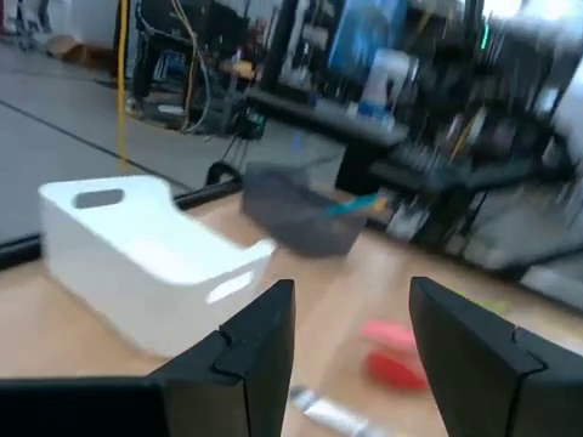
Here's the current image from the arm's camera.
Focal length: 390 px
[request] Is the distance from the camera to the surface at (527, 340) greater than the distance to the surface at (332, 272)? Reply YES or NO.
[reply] NO
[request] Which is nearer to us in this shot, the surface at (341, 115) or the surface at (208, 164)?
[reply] The surface at (341, 115) is in front.
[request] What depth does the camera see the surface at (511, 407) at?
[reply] Roughly 0.058 m from the viewpoint.
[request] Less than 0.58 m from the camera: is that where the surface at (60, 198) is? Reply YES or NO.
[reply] YES
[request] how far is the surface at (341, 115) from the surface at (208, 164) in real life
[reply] It comes to 2.636 m.
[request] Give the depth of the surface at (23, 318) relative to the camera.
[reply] Roughly 0.326 m.
